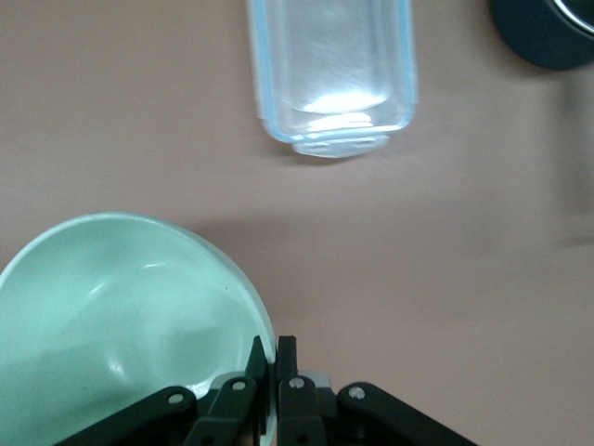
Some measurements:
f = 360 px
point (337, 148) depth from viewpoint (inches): 13
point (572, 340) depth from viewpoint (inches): 16
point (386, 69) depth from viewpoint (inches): 12
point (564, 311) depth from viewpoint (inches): 16
